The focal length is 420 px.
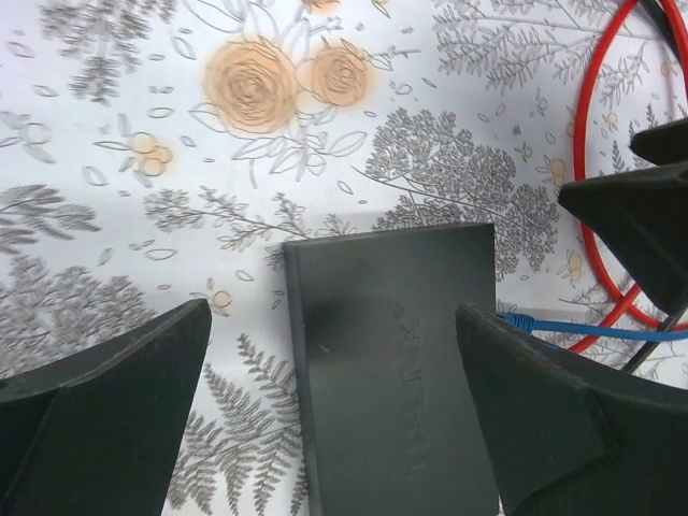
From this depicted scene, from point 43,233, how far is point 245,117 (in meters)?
0.092

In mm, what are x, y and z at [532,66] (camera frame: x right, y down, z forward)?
(109, -108, 231)

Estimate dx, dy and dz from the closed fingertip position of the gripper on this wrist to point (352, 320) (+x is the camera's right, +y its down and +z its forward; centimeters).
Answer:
(0.8, 0.7, 3.3)

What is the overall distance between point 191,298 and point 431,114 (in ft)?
0.479

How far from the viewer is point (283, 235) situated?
7.62 inches

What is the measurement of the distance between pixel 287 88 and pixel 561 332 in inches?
7.95

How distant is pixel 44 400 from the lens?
6.7cm

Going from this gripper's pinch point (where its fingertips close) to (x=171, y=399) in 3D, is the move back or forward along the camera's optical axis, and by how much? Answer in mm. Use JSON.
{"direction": "back", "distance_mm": 32}

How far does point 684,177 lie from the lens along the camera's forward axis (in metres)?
0.152

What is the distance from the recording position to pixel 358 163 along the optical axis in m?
0.202

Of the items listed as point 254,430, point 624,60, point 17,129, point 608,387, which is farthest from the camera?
point 624,60

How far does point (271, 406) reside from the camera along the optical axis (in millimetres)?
201

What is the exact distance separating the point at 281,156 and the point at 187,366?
0.332ft

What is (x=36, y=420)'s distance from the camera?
2.53 inches

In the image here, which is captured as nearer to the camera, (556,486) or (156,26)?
(556,486)

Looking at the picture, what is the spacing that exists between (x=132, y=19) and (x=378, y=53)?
0.106 metres

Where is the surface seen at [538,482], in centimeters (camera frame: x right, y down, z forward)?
(4.4, 4.8, 9.1)

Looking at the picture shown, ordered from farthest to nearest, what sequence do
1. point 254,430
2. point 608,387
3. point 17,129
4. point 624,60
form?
point 624,60
point 254,430
point 17,129
point 608,387

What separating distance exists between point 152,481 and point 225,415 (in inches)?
3.51

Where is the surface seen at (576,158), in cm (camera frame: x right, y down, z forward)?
(14.3, -6.1, 24.8)

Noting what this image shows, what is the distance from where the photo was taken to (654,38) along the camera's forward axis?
26.0 cm

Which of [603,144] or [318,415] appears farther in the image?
[603,144]

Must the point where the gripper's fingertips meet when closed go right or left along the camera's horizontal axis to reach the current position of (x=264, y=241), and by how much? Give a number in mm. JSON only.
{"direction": "left", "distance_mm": 30}

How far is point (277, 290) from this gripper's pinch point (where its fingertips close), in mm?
53

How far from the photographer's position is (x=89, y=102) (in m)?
0.161

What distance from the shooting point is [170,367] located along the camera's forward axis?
0.382 feet
